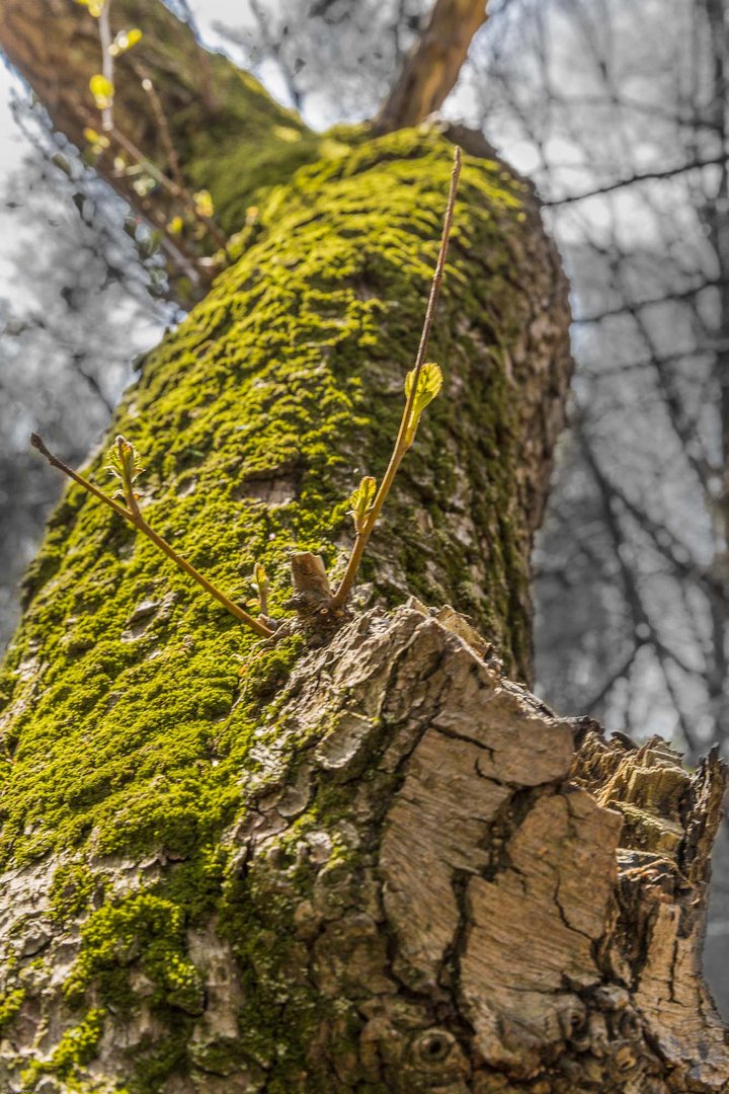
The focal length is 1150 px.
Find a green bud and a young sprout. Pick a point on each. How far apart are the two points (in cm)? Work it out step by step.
Green bud: at (422, 394), depth ~ 36.6 cm
Young sprout: at (410, 419), depth ~ 36.4 cm
Gap in the image plane ~ 0.9 cm
Depth gap = 36.6 - 36.4 = 0.2 cm
Straight-line distance = sqrt(gap in the image plane**2 + depth gap**2) = sqrt(0.9**2 + 0.2**2) = 0.9 cm
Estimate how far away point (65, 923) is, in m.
0.33
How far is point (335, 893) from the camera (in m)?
0.32
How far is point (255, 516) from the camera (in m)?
0.45
